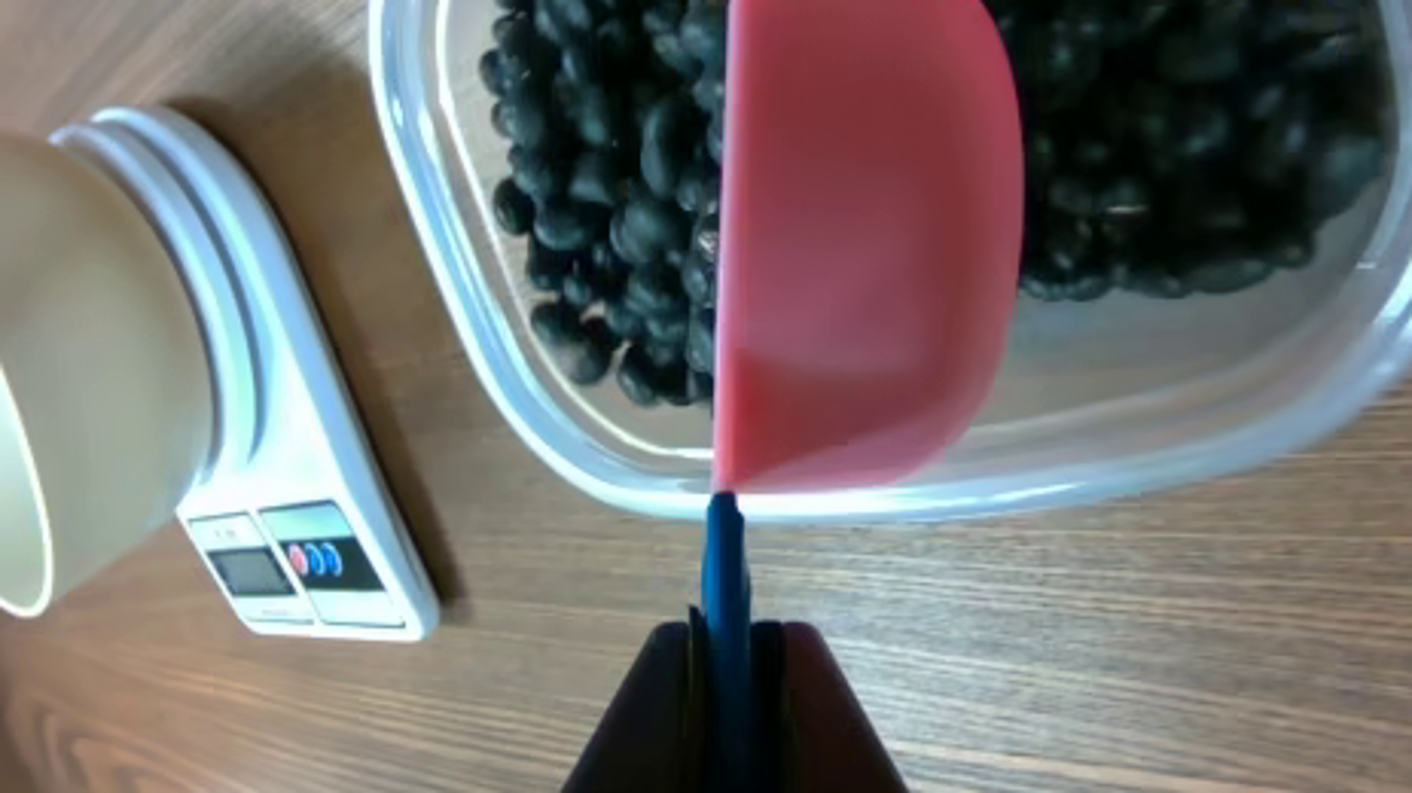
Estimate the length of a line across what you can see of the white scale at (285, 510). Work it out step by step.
Physical size ~ 21.5 cm
Edge pixels: (119, 107), (341, 636)
Apparent size = sqrt((341 - 119)**2 + (636 - 107)**2) = 574 px
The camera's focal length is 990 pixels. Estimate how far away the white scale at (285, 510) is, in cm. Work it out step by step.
Depth = focal length * physical size / apparent size = 990 * 21.5 / 574 = 37.1 cm
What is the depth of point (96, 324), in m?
0.29
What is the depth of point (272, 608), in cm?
42.0
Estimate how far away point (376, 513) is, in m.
0.35
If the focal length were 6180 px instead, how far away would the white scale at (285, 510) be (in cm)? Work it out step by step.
Depth = focal length * physical size / apparent size = 6180 * 21.5 / 574 = 231.5 cm
